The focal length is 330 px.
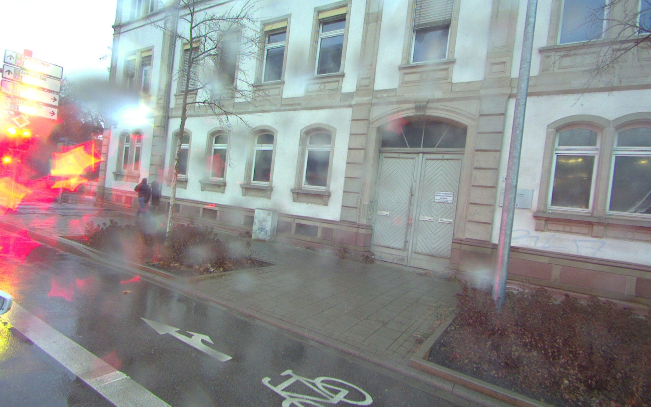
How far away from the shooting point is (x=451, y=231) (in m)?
9.01

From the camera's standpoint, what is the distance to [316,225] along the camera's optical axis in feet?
35.3

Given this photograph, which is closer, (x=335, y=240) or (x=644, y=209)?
(x=644, y=209)

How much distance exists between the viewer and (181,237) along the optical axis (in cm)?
775

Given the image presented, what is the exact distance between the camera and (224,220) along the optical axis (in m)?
12.9

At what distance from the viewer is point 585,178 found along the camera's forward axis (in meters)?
7.36

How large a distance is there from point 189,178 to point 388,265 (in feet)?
31.0

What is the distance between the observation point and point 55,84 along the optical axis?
548 inches

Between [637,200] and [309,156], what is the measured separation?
8.48 m

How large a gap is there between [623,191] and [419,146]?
462cm

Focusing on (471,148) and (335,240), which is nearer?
(471,148)

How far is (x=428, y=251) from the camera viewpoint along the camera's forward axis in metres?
9.30

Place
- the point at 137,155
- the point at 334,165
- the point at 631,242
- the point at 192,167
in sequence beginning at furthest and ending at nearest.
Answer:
1. the point at 137,155
2. the point at 192,167
3. the point at 334,165
4. the point at 631,242

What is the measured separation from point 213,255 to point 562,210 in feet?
25.7

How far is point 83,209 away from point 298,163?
35.3 ft

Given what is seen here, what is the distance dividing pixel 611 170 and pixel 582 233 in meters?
1.38

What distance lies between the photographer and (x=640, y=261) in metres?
6.69

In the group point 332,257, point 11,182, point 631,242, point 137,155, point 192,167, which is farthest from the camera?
point 11,182

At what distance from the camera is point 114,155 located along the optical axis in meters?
17.3

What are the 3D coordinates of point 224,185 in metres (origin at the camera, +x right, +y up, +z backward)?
(-3.98, 1.03, -12.97)

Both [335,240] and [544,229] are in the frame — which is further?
[335,240]

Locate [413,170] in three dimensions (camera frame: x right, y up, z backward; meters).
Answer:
(2.50, 1.16, -9.62)

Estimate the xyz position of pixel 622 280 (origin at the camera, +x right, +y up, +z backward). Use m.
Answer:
(5.97, -1.33, -6.76)
